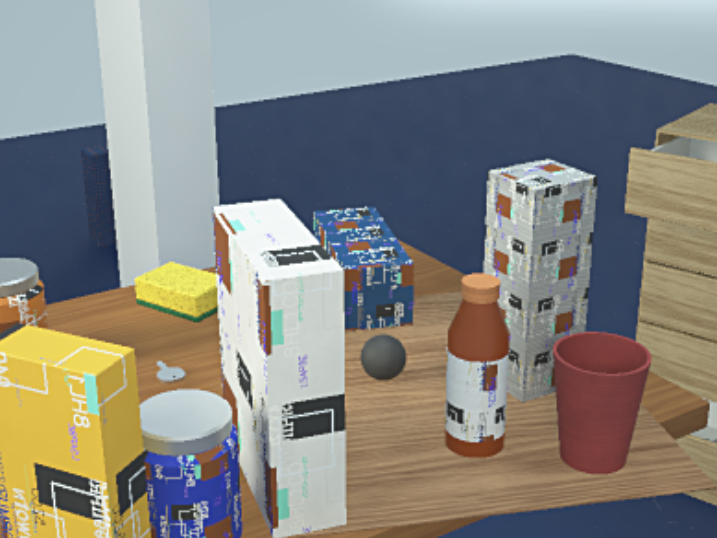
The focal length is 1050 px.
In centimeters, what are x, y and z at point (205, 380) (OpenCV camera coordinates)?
(-14.5, 10.5, 99.3)

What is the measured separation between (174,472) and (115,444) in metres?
0.067

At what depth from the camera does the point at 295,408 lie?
0.733 meters

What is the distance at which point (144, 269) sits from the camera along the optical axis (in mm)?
2552

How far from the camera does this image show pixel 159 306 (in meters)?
1.135

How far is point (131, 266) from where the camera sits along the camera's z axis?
2631 mm

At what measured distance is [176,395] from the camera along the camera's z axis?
0.752 metres

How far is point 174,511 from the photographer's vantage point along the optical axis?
0.716 m

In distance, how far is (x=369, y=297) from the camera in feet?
3.538

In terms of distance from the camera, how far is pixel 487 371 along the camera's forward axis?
83.8 cm

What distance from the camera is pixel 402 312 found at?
1.093 m

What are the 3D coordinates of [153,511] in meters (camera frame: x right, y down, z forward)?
(-0.140, 0.166, 0.721)

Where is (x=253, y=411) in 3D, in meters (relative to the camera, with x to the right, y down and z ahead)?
(-0.078, 0.105, 0.776)

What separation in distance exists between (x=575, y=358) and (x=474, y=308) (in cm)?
10.4
